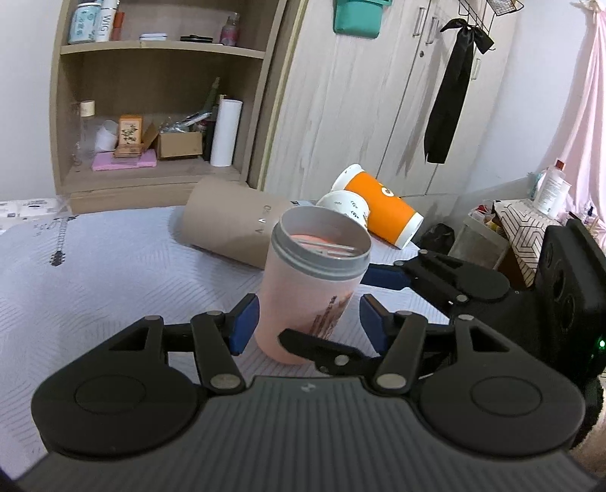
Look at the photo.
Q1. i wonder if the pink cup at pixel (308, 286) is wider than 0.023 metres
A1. yes

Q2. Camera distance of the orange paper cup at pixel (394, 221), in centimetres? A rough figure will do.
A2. 39 centimetres, roughly.

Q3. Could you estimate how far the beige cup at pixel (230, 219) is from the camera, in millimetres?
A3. The beige cup at pixel (230, 219) sits about 255 millimetres away.

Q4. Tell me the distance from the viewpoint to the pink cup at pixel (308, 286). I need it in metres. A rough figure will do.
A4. Somewhere near 0.15 metres.

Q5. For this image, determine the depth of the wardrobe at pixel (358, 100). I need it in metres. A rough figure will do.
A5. 0.66 metres or so.

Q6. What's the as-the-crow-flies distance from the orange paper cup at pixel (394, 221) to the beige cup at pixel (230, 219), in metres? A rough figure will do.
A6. Roughly 0.24 metres.

